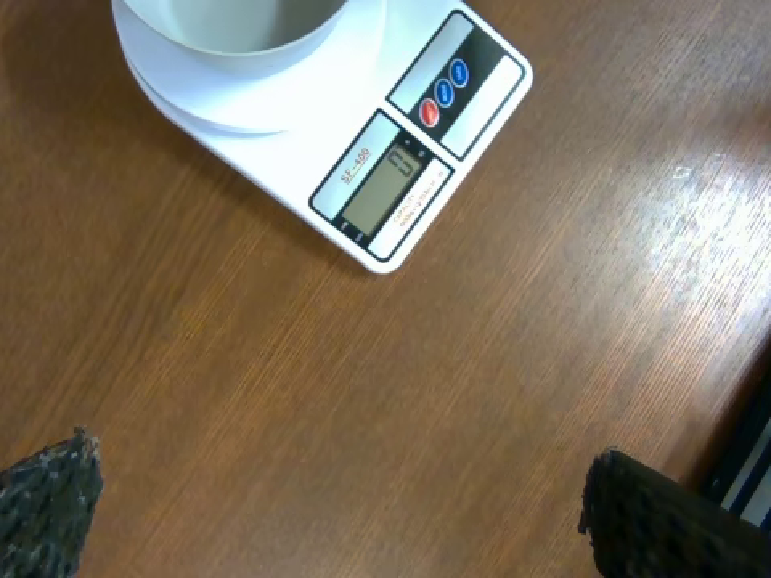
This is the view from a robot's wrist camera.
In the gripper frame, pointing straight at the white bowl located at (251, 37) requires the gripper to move up.
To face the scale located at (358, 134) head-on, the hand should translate 0 inches right and 1 inch up.
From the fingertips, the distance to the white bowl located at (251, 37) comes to 9 inches.
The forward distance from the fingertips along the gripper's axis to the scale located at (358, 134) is 9 inches.
